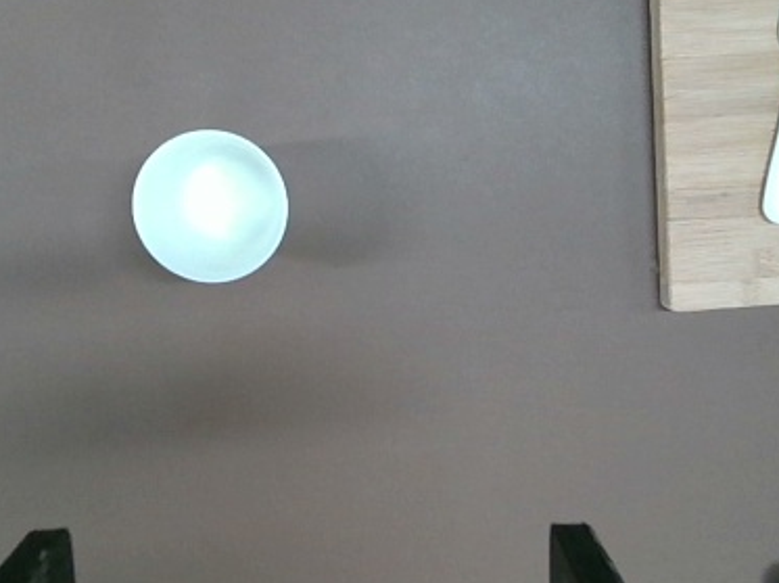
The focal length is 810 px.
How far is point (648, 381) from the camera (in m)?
0.495
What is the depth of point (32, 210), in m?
0.479
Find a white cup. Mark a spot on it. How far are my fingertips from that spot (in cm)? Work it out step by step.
Where the fingertips would meet: pixel (310, 538), depth ≈ 16.4 cm
White cup: pixel (207, 193), depth ≈ 43.7 cm
Forward = object depth - fingertip depth = 43.7 - 16.4 = 27.3 cm
Right of the fingertips ≈ -7.4 cm
Down from the fingertips ≈ -8.7 cm
Total distance = √(forward² + right² + down²) = √(27.3² + (-7.4)² + (-8.7)²) = 29.6 cm
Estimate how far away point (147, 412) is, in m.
0.493
